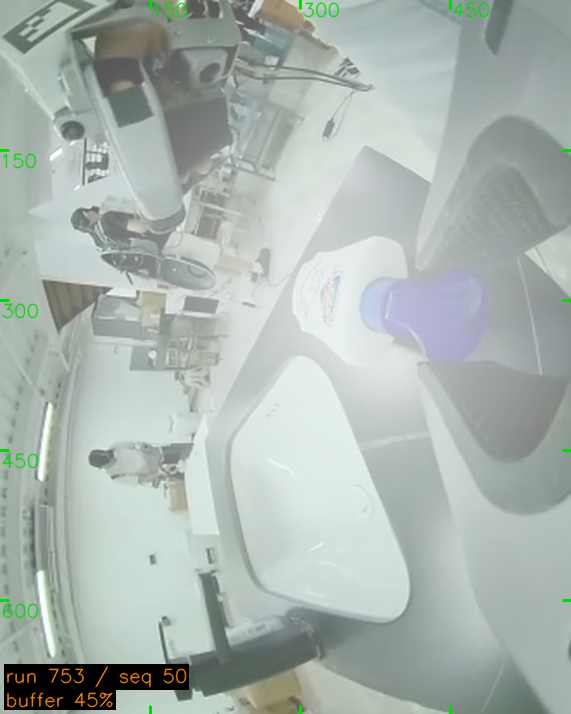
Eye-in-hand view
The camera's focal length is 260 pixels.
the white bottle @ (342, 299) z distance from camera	12 cm
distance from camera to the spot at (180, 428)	487 cm
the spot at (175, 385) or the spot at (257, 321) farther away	the spot at (175, 385)
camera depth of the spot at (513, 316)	11 cm
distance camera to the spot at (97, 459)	247 cm
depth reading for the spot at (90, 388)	467 cm
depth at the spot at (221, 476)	62 cm
